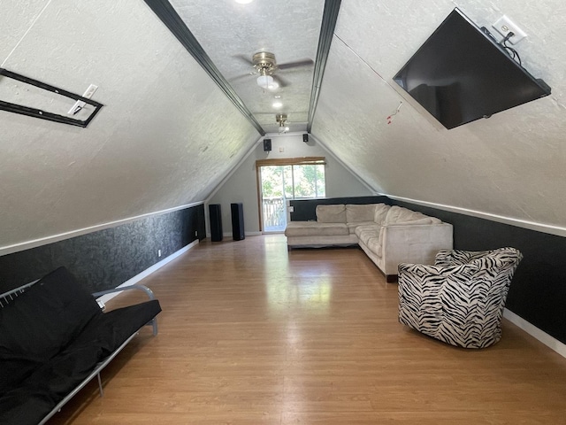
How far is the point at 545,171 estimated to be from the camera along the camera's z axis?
71.3 inches

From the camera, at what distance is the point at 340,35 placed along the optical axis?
2248mm

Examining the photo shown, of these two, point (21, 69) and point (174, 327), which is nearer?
point (21, 69)

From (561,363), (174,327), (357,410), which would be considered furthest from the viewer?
(174,327)

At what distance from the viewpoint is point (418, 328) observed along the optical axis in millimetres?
2574

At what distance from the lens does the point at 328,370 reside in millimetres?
2223

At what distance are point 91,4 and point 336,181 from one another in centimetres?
674

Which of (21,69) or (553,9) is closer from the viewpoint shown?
(553,9)

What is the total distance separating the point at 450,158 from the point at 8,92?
10.1ft

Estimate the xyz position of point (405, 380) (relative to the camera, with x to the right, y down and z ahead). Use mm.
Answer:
(839, 1147, 2080)

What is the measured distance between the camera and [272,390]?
2041 mm

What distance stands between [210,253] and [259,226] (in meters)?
2.07

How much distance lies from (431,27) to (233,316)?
292cm

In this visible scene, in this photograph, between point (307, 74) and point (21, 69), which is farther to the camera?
point (307, 74)

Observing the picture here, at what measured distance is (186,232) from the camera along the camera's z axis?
657 centimetres

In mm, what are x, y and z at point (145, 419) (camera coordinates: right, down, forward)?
(-831, 1249, 1837)

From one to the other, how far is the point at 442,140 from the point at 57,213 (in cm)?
341

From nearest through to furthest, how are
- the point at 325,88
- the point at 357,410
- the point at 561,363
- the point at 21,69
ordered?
1. the point at 21,69
2. the point at 357,410
3. the point at 561,363
4. the point at 325,88

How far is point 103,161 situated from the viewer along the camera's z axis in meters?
2.65

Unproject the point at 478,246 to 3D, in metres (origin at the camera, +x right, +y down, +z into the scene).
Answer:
(2.10, 0.37, 3.28)

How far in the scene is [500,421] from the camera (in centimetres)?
170

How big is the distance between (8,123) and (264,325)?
2448mm

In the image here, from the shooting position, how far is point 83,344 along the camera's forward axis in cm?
214
